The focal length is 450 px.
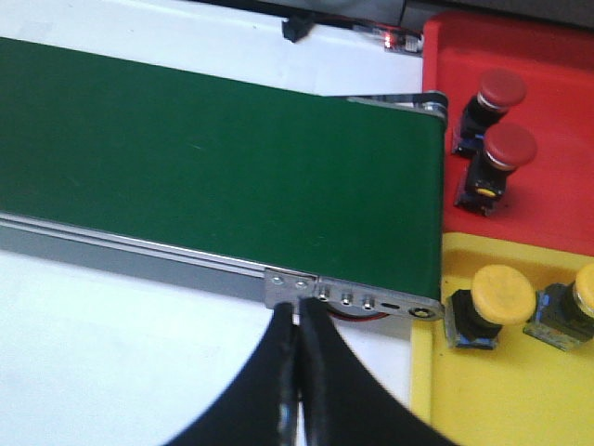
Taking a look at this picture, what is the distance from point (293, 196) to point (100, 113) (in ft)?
0.526

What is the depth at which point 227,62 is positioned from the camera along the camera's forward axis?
1.555 feet

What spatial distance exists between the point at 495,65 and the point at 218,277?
36.3 cm

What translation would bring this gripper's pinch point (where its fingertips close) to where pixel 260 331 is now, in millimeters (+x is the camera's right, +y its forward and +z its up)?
(-30, 222, -56)

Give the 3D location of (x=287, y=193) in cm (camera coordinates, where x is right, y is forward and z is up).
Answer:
(-0.9, 31.5, 1.4)

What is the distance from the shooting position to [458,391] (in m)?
0.318

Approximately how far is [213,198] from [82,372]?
0.151 meters

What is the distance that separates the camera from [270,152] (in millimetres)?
331

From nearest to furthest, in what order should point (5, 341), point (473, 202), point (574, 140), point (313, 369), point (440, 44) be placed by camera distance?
point (313, 369) → point (5, 341) → point (473, 202) → point (574, 140) → point (440, 44)

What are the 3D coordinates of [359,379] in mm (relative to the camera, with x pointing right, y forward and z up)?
(10, 78, -28)

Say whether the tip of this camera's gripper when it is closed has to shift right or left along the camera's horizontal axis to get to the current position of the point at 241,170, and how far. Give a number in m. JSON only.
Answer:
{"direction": "left", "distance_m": 0.042}

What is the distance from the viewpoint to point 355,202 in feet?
1.027

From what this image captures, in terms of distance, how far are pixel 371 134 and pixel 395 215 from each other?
0.070 metres

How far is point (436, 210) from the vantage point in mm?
313

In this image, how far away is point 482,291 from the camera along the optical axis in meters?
0.275

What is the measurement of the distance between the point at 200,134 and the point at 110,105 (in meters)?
0.074

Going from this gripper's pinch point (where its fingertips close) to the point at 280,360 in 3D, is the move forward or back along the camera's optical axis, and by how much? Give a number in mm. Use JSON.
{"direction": "back", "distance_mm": 33}

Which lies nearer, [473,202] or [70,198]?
[70,198]

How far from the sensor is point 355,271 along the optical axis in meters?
0.287

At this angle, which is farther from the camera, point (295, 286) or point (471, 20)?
point (471, 20)

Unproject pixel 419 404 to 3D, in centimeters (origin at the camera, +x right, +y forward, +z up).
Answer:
(7.7, 29.3, -12.2)

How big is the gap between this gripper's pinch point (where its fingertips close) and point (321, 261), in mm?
173

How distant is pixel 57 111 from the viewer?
13.46 inches

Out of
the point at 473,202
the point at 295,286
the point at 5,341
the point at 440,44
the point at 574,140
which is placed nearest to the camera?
the point at 295,286

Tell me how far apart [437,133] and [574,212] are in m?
0.156

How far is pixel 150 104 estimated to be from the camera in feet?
1.144
